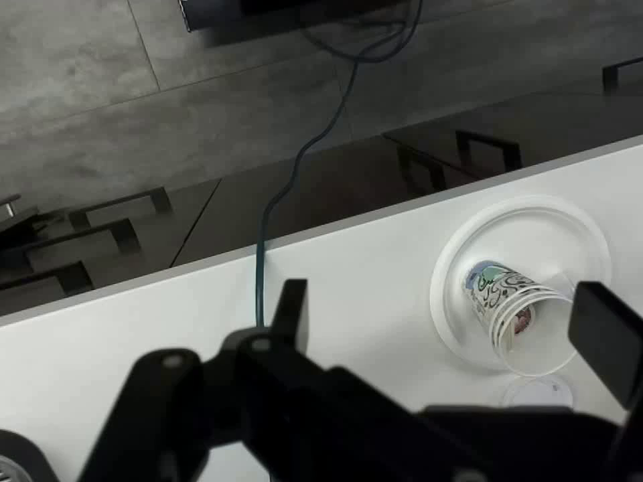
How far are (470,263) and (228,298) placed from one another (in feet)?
0.939

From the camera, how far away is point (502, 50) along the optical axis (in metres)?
1.384

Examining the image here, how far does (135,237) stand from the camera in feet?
2.875

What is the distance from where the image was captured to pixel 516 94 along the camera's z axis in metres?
1.425

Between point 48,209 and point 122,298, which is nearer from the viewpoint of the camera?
point 122,298

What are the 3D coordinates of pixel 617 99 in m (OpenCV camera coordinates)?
(0.680, -0.325, 1.097)

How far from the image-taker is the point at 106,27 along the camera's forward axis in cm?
134.1

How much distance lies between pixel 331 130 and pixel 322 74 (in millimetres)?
157

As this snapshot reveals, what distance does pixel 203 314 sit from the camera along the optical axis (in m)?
0.568

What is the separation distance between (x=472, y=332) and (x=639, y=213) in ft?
0.822

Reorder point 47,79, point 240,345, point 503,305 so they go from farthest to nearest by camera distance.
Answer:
point 47,79
point 503,305
point 240,345

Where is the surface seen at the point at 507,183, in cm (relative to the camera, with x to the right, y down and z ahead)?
(21.4, -6.6, 55.7)

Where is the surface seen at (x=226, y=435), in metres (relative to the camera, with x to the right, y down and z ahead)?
(-0.022, 0.046, 0.117)

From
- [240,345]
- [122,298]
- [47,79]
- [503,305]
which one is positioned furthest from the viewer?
[47,79]

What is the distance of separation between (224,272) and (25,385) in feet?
0.855

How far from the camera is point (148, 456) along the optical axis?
0.083 metres

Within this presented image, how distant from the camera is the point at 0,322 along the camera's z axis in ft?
1.832

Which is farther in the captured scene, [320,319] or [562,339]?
[320,319]

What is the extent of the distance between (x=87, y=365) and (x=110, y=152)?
998 mm

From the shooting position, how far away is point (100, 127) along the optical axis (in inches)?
55.53

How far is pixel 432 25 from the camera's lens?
1358 millimetres

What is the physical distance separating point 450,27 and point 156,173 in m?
0.932

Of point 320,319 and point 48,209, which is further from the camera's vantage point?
point 48,209
